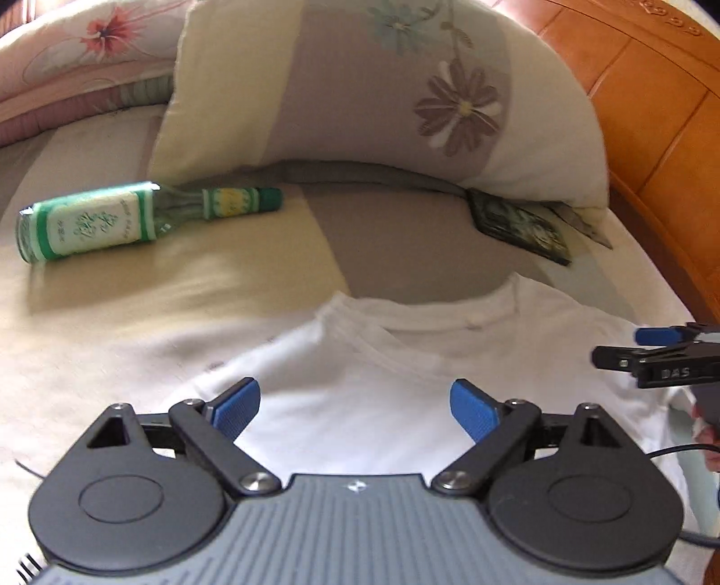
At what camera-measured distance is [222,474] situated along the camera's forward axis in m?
0.061

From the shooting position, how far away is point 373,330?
226 mm

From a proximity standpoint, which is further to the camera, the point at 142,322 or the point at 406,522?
the point at 142,322

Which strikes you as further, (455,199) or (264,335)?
(455,199)

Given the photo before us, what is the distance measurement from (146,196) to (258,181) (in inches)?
4.28

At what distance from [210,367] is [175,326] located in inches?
1.55

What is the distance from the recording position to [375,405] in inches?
7.76

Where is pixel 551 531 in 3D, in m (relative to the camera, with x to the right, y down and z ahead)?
(0.035, 0.041, 0.042)

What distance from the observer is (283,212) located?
0.285 meters

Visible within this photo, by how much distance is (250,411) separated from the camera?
0.426 ft

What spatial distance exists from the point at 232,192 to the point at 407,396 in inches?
8.20

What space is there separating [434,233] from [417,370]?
15.8cm

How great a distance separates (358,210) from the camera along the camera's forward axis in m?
0.311

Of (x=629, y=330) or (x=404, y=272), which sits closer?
(x=404, y=272)

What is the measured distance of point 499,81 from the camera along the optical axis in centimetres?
28.4

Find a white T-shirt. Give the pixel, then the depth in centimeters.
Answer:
(360,360), 21.3 centimeters

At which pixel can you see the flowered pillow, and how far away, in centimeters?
(383, 90), 25.6 centimeters

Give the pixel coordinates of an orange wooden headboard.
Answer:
[652, 112]

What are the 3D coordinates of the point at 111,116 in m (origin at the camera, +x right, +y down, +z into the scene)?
(-0.366, -0.278, 0.338)

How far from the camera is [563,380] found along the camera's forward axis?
0.245 metres
